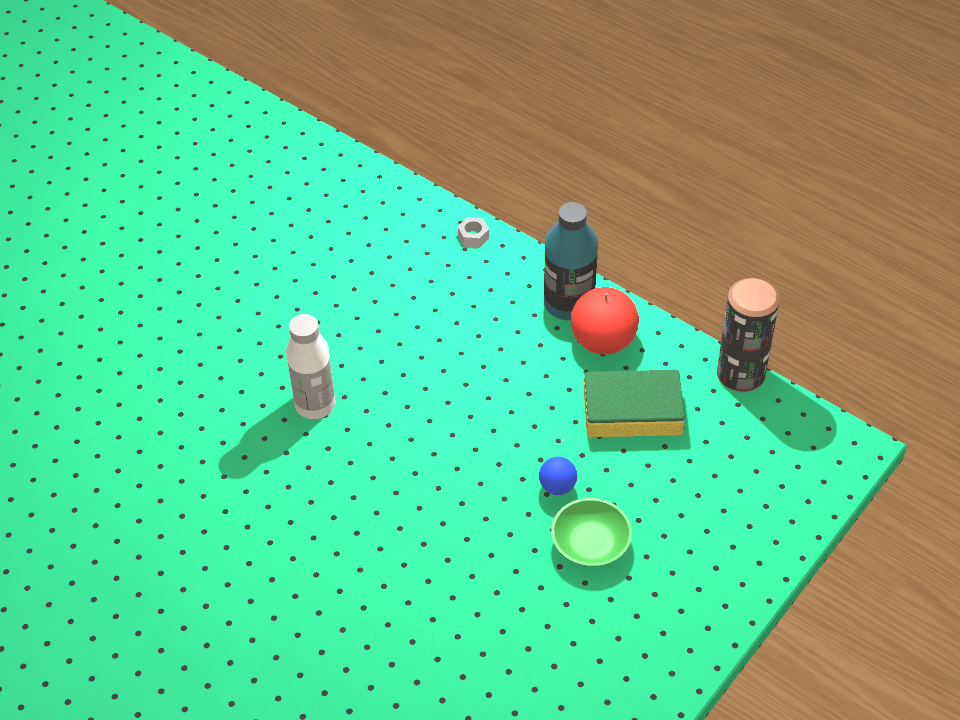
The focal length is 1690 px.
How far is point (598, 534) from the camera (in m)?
1.725
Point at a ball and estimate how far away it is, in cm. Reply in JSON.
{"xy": [558, 475], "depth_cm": 173.3}
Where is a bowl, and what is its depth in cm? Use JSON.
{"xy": [591, 531], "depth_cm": 172.8}
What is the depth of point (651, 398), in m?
1.799
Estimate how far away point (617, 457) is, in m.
1.791
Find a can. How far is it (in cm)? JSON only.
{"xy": [747, 334], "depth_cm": 176.4}
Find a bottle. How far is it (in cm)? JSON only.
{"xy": [569, 260], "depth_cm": 183.3}
